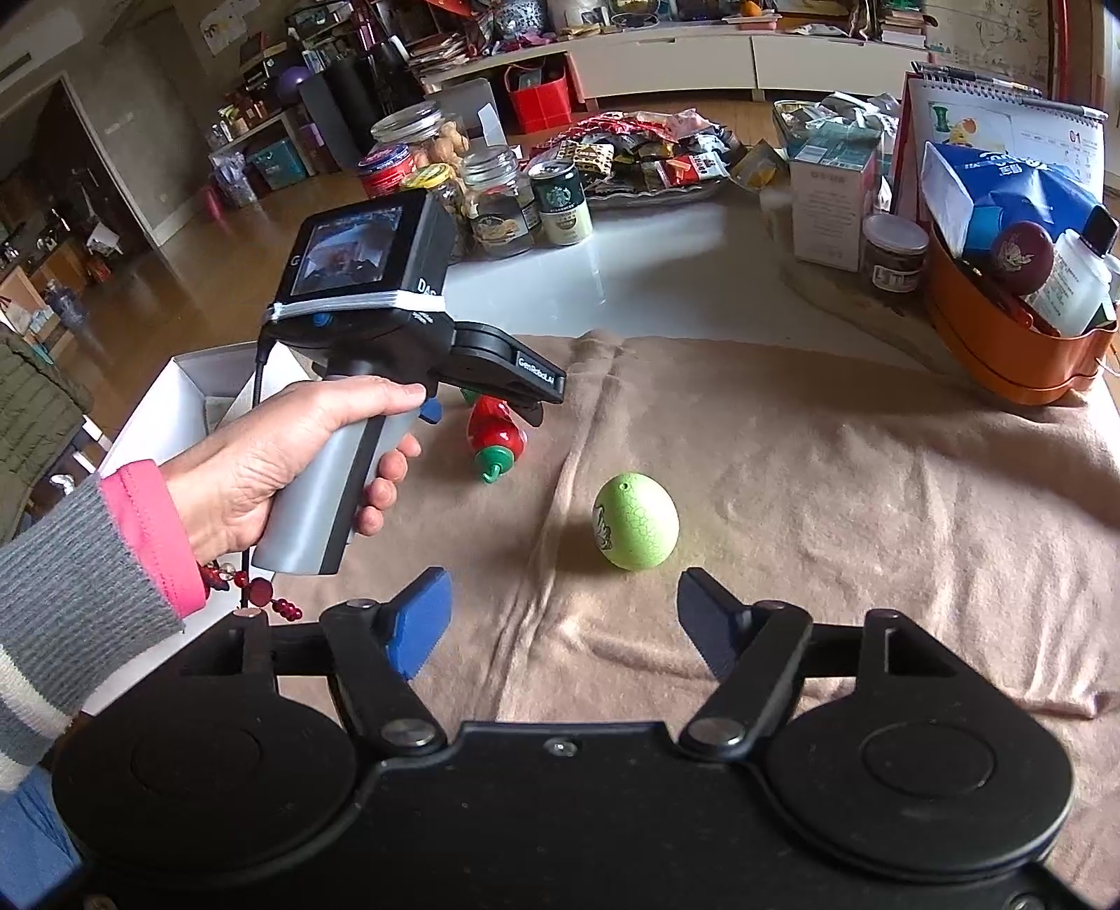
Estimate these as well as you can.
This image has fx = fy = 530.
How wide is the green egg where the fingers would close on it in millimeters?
46 millimetres wide.
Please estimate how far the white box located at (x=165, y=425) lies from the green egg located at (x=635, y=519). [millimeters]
My estimate is 480 millimetres.
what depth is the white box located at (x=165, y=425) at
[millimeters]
Looks like 424 millimetres.
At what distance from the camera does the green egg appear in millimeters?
Around 265 millimetres.
